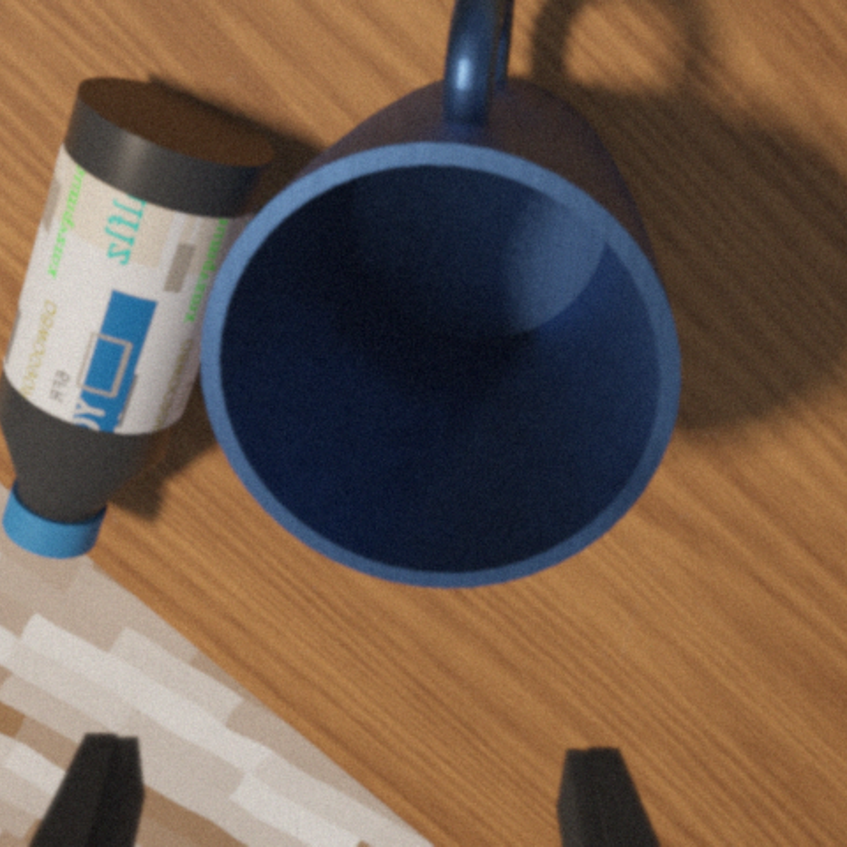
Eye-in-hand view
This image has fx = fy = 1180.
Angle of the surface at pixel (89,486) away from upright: 50 deg
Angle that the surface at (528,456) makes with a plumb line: 2 deg
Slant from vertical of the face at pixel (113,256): 88 deg
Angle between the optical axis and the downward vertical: 26 deg
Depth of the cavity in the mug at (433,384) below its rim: 121mm
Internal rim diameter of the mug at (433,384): 85mm
